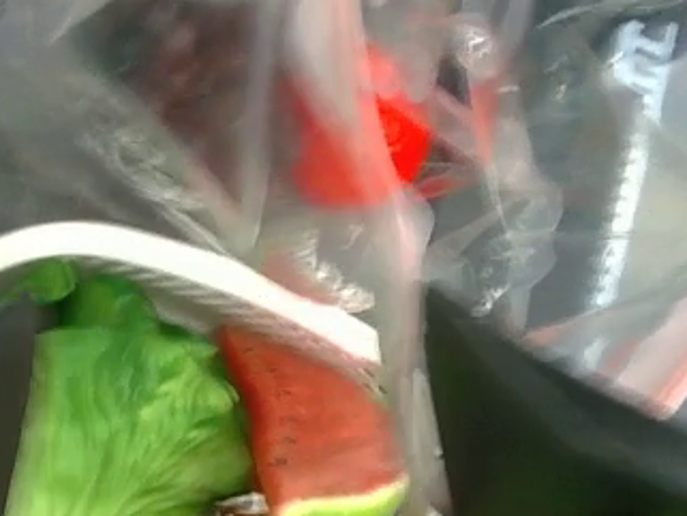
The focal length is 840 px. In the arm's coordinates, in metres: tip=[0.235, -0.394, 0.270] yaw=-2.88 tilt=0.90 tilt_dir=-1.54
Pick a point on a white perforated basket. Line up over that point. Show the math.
White perforated basket: pixel (75, 240)
Spot straight below the gripper: (103, 246)
Offset right in the picture ≈ -0.010 m
Offset up in the picture ≈ 0.003 m
Picture right, in the arm's axes = (cos(yaw), sin(yaw)) = (cos(-2.88), sin(-2.88)) = (-0.966, -0.259)
Picture up, in the arm's axes = (-sin(yaw), cos(yaw)) = (0.259, -0.966)
Move = offset right * picture right + offset up * picture up = -0.010 * (-0.966, -0.259) + 0.003 * (0.259, -0.966) = (0.010, 0.000) m
New position = tip + move = (0.235, -0.394) + (0.010, 0.000) = (0.245, -0.394) m
Distance to move = sqrt(0.010^2 + 0.000^2) = 0.010 m
Lined up before moving (within 0.02 m)? 0.010 < 0.02, so yes
